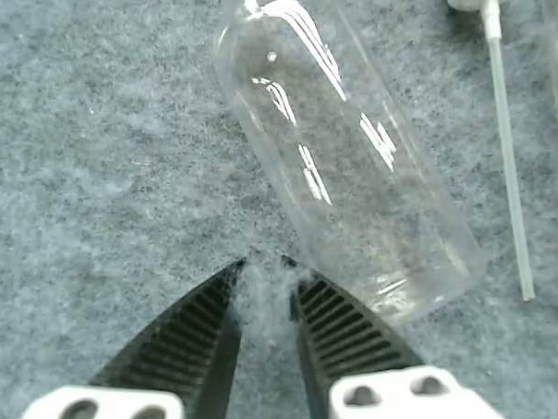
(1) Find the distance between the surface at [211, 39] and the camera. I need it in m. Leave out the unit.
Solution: 0.147
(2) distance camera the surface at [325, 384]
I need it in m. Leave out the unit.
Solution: 0.084
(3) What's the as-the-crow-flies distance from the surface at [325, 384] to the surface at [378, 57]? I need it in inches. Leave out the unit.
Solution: 4.2
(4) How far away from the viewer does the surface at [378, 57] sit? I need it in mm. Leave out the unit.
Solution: 143
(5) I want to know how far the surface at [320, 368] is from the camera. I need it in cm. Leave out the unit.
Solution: 8.9
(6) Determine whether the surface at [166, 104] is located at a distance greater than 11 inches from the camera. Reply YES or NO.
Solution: NO
